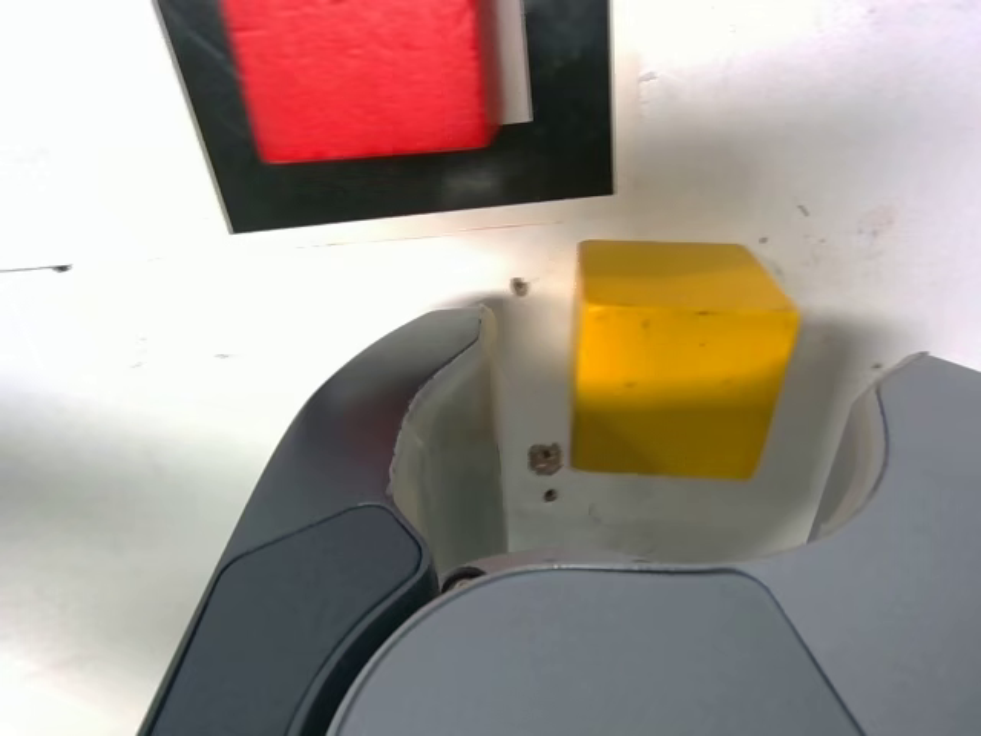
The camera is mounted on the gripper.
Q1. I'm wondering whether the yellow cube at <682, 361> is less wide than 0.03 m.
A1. No.

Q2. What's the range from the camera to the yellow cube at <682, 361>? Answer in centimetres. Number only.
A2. 12

